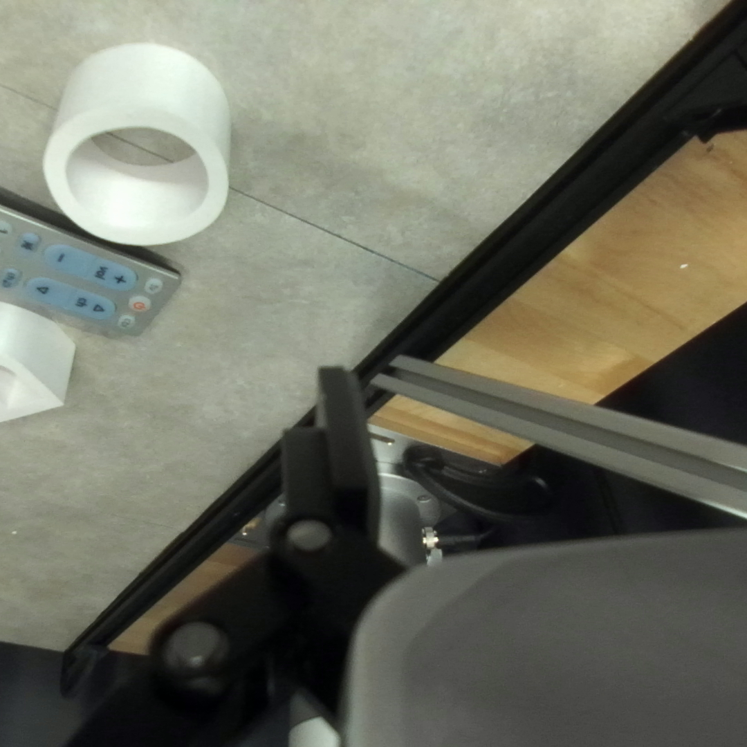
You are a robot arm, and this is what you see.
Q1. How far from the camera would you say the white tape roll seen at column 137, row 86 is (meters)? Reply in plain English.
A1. Along the camera's viewing axis, the white tape roll seen at column 137, row 86 is 0.253 meters out.

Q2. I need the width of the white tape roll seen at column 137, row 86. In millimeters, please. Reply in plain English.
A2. To grasp the white tape roll seen at column 137, row 86, the gripper must open about 62 millimeters.

